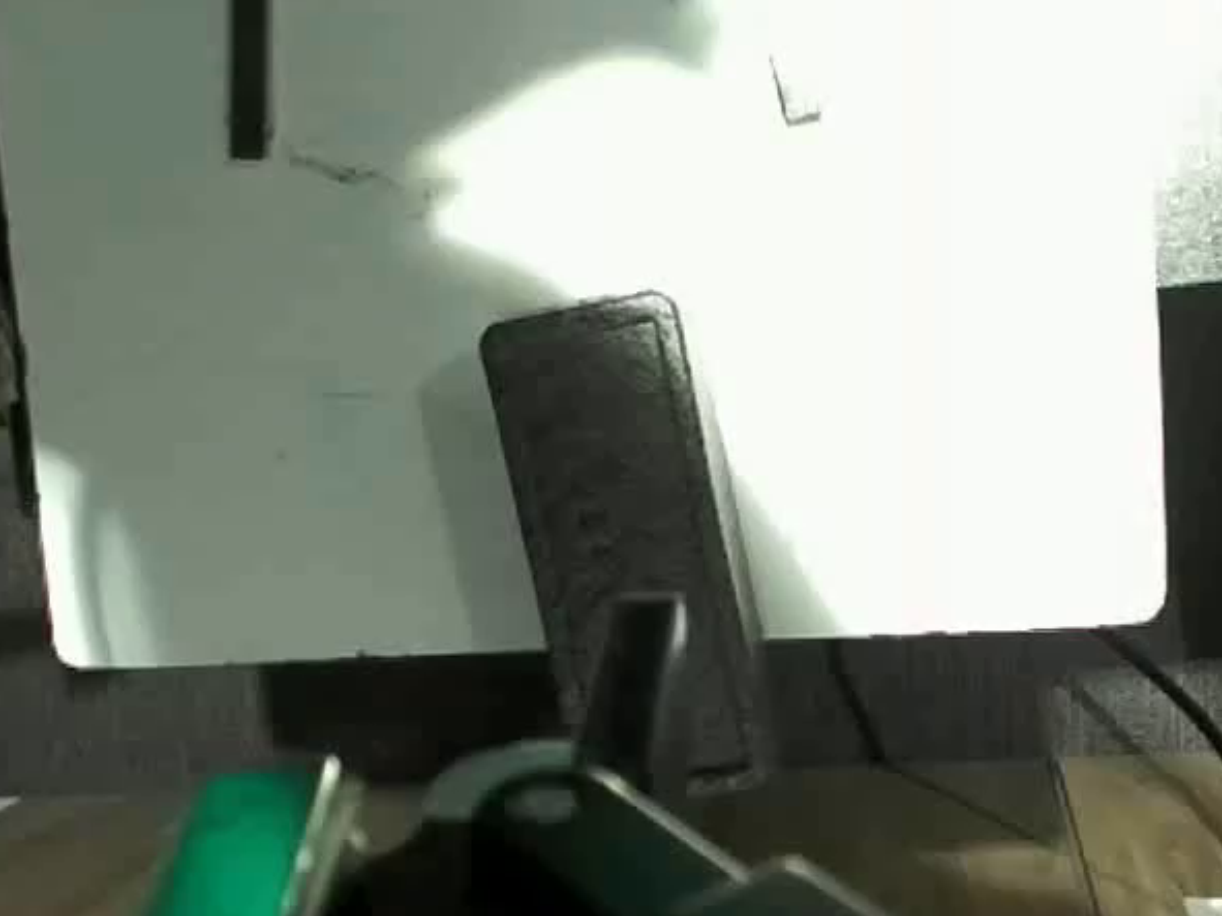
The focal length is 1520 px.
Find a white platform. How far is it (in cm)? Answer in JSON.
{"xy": [546, 154], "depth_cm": 38.6}
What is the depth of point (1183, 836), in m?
1.066
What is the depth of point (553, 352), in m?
0.363
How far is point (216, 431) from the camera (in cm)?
40.1
